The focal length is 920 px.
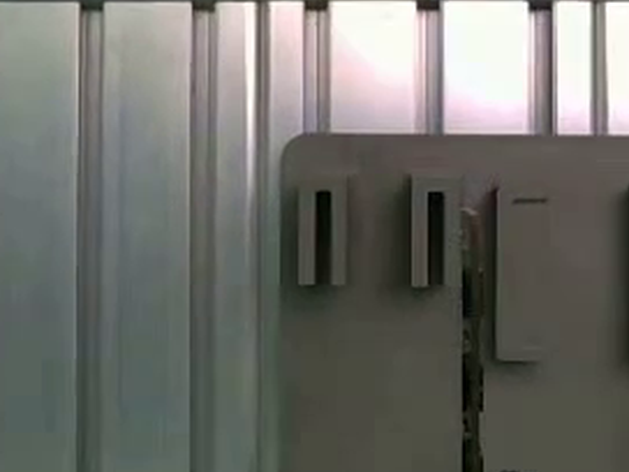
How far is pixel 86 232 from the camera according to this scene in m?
0.328

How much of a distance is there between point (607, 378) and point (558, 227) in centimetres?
5.4

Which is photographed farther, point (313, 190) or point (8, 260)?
point (8, 260)

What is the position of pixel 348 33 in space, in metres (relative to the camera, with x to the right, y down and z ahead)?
(0.012, -0.071, 0.316)

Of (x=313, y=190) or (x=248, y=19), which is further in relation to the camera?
(x=248, y=19)

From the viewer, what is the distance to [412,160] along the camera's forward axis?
0.311 metres

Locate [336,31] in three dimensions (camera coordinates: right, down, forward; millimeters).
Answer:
(8, -72, 316)

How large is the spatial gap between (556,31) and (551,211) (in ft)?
0.209

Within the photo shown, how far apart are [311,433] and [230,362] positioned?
0.122 ft

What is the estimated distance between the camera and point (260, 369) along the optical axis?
0.326 m

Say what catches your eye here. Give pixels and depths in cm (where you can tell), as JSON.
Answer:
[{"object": "ram", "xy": [475, 322]}, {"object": "plate", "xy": [574, 426], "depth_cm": 31.2}]

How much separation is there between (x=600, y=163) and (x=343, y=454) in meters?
0.133

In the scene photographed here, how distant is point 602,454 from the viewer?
31.2 centimetres

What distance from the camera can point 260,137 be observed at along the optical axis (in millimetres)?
321

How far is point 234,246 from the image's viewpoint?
0.324 metres

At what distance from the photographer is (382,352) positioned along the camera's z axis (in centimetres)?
31.7

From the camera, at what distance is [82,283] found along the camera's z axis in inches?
12.96
